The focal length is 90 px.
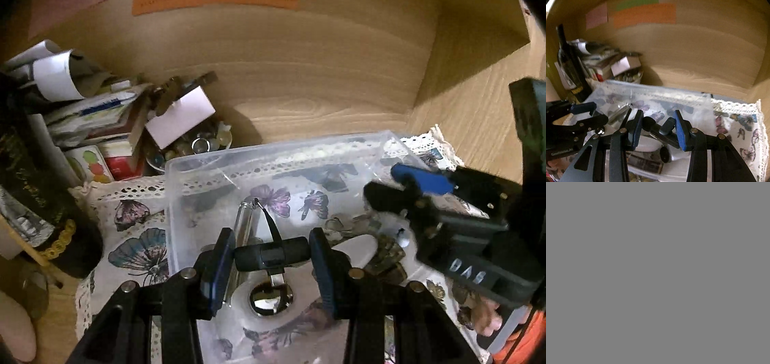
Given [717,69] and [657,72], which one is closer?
[717,69]

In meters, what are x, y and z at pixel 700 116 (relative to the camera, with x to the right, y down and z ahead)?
(0.103, 0.061, 0.202)

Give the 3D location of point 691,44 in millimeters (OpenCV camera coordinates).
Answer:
(89, -125, 220)

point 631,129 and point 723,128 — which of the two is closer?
point 631,129

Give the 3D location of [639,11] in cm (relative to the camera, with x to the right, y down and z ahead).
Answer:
(-5.4, -22.4, 19.1)

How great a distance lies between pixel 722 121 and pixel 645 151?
191 millimetres

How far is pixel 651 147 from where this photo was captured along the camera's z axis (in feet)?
0.462

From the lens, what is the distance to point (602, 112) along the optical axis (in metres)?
0.210

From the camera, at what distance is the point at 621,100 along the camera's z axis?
0.781 ft

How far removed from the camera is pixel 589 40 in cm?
28.4

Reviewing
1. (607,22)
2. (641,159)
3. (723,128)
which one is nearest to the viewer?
(641,159)

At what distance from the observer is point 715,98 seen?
0.774ft

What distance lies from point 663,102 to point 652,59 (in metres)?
0.139

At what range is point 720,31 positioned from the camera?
0.166 m

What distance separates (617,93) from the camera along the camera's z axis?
253mm

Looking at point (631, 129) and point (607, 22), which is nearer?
point (631, 129)

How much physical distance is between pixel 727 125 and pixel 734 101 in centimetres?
9.2

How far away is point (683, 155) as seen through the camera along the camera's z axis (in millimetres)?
134

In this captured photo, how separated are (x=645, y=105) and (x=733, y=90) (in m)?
0.297

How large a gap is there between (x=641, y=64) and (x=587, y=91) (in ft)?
0.691

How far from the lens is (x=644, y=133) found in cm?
17.6

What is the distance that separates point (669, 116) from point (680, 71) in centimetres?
14.4

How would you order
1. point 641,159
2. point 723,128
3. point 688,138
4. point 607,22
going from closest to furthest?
point 688,138
point 641,159
point 723,128
point 607,22
